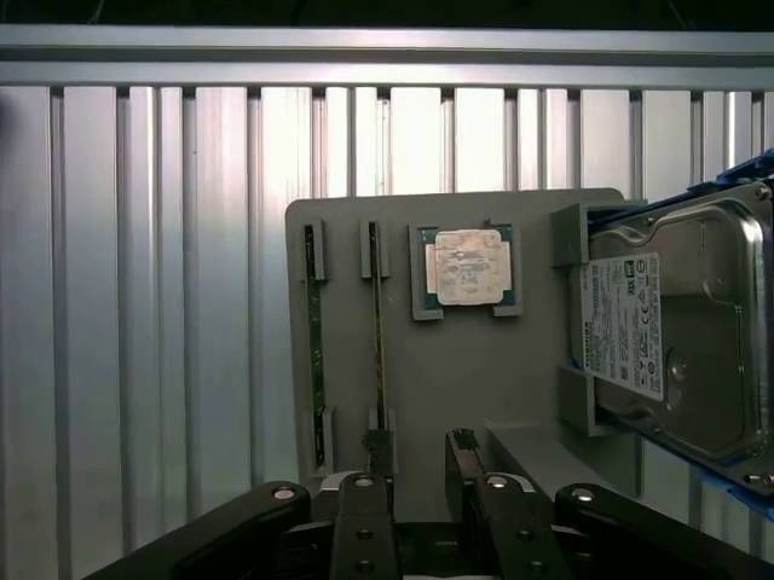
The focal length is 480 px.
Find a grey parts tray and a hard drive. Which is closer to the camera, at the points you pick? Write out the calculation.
Grey parts tray: pixel (466, 353), depth ≈ 28.7 cm
Hard drive: pixel (673, 289), depth ≈ 18.5 cm
Comparison: 18.5 < 28.7
Closer to the camera: hard drive
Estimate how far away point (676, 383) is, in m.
0.186
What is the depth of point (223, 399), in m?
0.290
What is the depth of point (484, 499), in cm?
9.7
